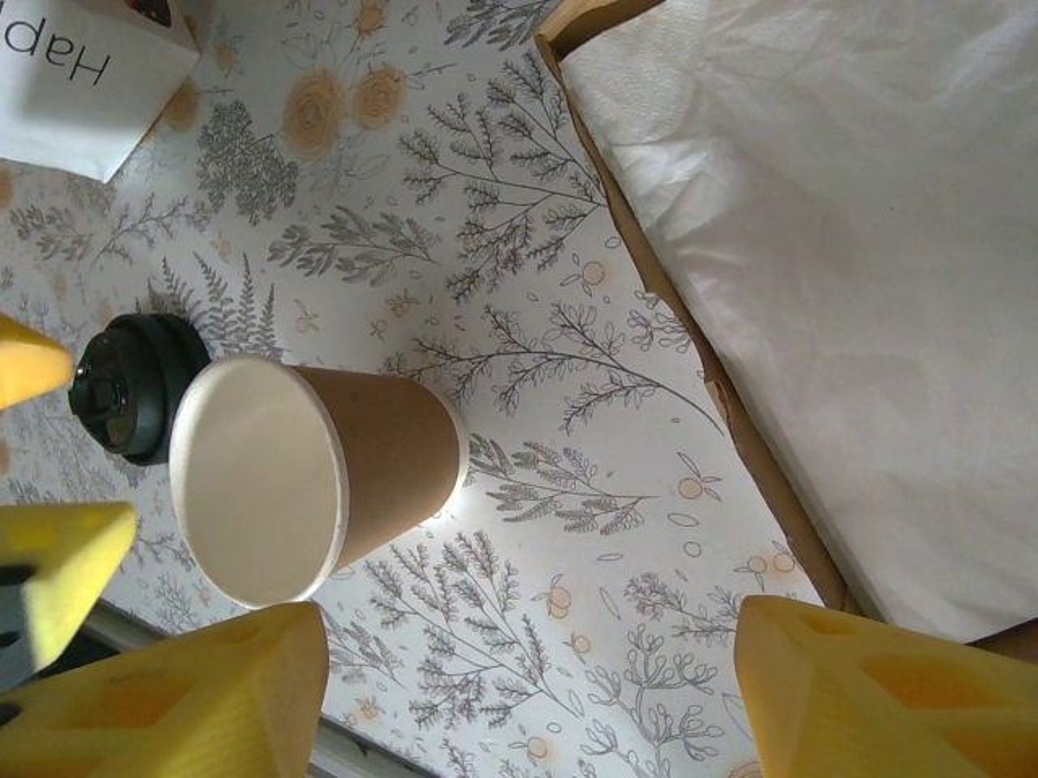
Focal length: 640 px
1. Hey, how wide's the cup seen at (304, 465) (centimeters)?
10.3
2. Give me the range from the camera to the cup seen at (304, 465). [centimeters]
25.0
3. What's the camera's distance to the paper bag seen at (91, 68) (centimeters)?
32.1
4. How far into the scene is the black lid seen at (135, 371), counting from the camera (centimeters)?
34.0
